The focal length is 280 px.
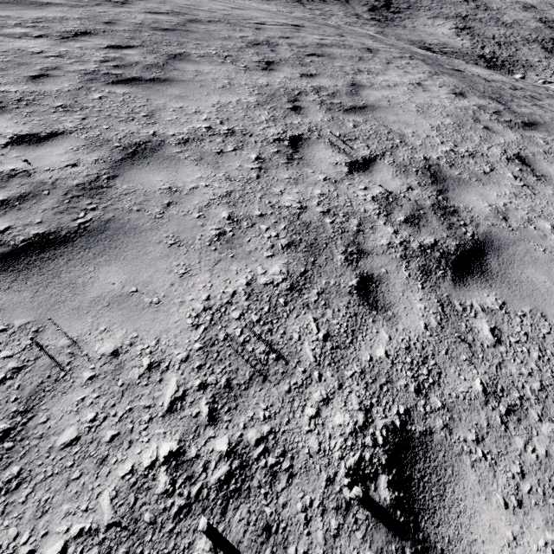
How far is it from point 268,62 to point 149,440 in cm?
812

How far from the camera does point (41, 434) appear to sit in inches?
58.8

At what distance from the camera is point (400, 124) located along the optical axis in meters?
5.32

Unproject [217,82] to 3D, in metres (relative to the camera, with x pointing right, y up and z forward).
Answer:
(-1.14, 3.74, 5.34)

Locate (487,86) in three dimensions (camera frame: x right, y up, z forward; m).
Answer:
(7.18, 6.47, 9.43)

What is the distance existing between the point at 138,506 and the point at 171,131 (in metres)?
4.10

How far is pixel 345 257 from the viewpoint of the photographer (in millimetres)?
2721

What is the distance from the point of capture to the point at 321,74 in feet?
22.3

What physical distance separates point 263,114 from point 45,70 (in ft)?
11.8

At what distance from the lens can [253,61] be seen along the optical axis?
6367mm

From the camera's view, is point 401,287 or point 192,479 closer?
point 192,479

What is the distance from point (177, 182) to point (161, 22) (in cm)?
790

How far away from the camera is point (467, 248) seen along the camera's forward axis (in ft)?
10.1

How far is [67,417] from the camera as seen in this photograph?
156 centimetres

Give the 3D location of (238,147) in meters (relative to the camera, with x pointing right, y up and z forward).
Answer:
(-0.53, 1.79, 3.83)

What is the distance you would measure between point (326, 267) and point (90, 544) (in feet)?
7.48

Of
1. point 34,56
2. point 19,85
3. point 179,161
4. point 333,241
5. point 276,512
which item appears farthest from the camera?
point 34,56

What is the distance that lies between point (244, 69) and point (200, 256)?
5717 mm

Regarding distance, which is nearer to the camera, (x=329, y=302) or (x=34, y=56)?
(x=329, y=302)

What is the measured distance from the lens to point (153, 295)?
7.01 ft

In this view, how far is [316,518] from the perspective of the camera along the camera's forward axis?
1.43 metres

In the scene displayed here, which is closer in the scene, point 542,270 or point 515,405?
point 515,405

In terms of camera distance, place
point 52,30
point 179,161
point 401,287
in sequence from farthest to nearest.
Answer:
1. point 52,30
2. point 179,161
3. point 401,287
